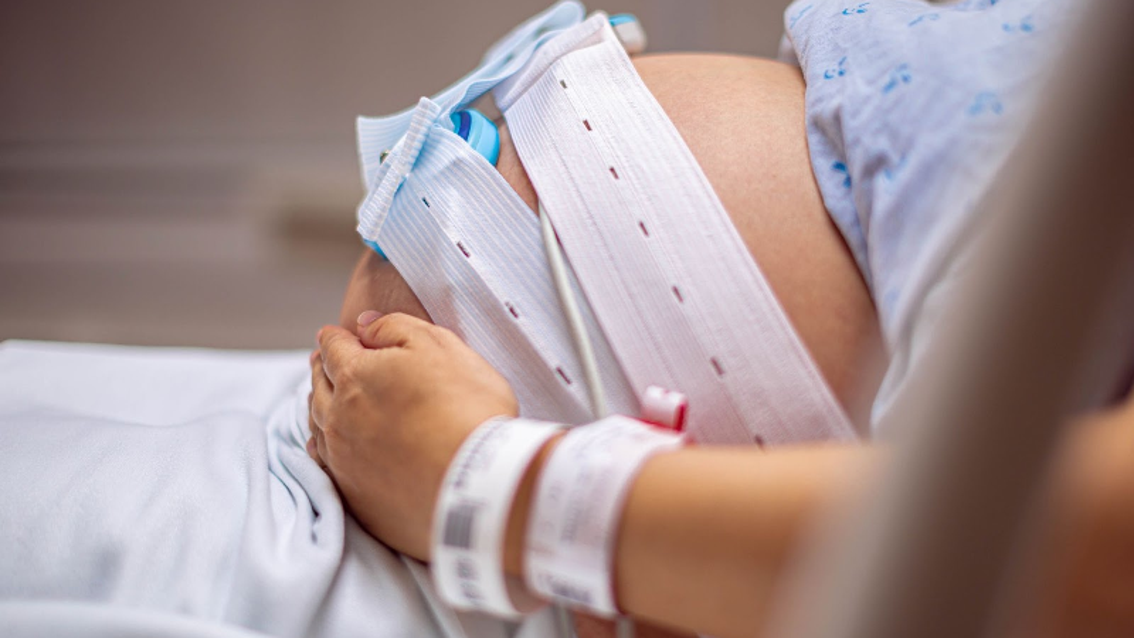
Prompt: Hey, which is nearer the camera, the white elastic strap near (661, 250) or the white identification bracelet near (484, 516)?
Response: It looks like the white identification bracelet is nearer.

Prompt: If you measured from the camera, would point (1110, 187) or the white cable near (573, 315) be closer?
Response: Point (1110, 187), it seems.

Prompt: Estimate depth: point (995, 430).
Response: Depth: 28 cm.

